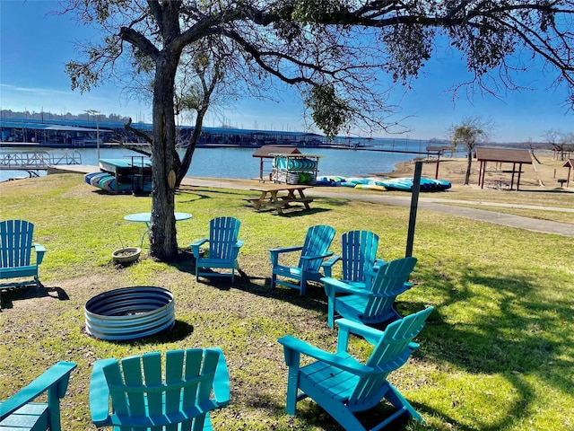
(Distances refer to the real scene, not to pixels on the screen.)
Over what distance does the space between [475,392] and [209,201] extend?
40.8ft

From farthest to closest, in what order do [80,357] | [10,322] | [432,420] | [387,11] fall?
[387,11]
[10,322]
[80,357]
[432,420]

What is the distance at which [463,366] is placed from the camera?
12.1 ft

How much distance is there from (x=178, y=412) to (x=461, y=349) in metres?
3.12

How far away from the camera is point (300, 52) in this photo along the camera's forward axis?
6.62 metres

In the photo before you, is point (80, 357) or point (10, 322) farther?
point (10, 322)

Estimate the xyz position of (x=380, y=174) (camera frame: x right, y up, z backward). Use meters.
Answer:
(11.47, 4.99, -47.72)

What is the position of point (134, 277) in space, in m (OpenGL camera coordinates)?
(-2.41, -0.97, -6.18)

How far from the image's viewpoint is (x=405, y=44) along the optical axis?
5.78 metres

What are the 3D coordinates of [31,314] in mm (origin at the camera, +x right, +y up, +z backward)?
(-3105, -1206, -4746)

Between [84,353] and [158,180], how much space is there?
3.54 metres

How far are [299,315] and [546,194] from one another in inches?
971

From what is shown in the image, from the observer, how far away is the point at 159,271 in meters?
6.45

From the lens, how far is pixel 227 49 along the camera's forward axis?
683cm

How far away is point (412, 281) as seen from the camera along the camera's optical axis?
6176 millimetres

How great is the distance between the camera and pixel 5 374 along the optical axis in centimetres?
347

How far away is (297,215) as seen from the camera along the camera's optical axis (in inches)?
477

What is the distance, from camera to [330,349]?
4.01 m

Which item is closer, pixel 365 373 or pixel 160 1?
pixel 365 373

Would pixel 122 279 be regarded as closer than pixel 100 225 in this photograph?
Yes

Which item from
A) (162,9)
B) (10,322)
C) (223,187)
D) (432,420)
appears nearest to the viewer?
(432,420)

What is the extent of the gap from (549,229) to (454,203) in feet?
19.9

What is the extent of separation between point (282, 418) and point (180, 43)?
573 centimetres
